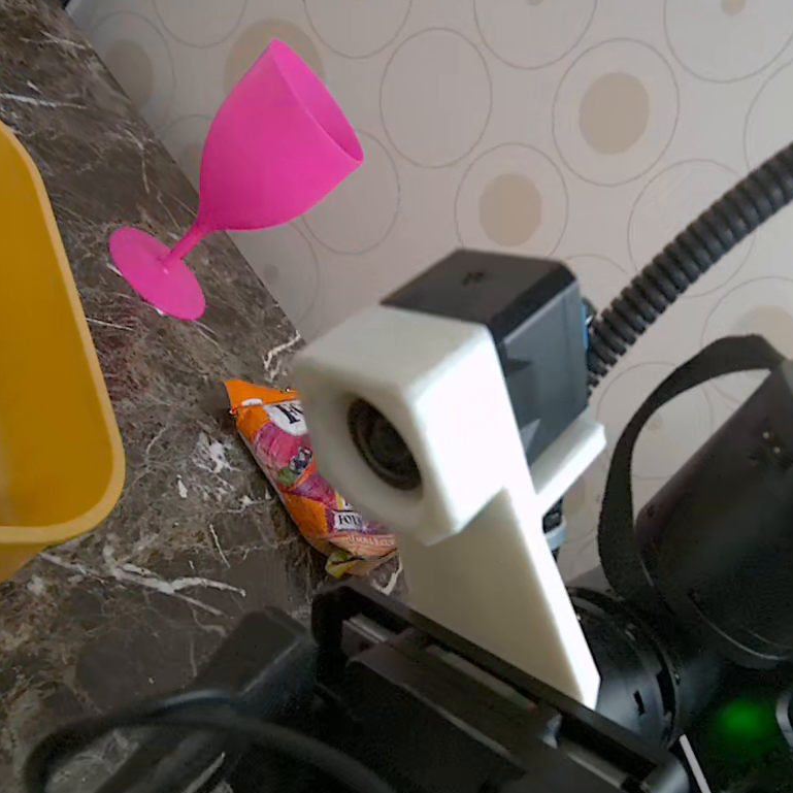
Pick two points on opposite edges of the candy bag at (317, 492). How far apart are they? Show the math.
Real size ≈ 15.1 cm
Opposite edges: (240, 380), (370, 568)
Size in pixels = √((370 − 240)² + (568 − 380)²) = 229 px
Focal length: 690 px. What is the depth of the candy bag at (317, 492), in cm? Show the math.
Depth = focal length × real size ÷ size in pixels = 690 × 15.1 ÷ 229 = 45.5 cm
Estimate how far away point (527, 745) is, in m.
0.134
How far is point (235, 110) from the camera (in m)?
0.424
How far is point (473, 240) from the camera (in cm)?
64.0
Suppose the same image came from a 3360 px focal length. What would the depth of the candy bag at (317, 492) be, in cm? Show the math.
Depth = focal length × real size ÷ size in pixels = 3360 × 15.1 ÷ 229 = 221.6 cm
